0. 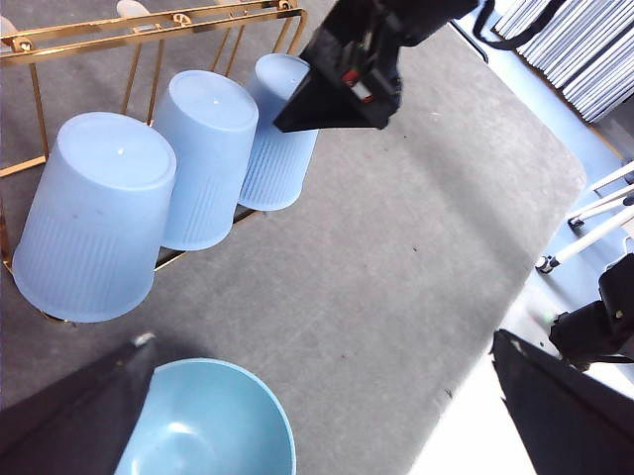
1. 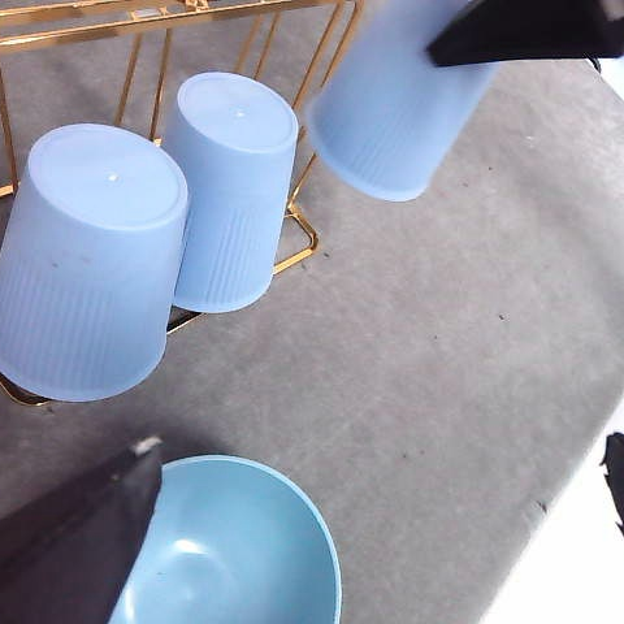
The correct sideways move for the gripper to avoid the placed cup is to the right.
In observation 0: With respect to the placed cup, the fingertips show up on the right side of the frame.
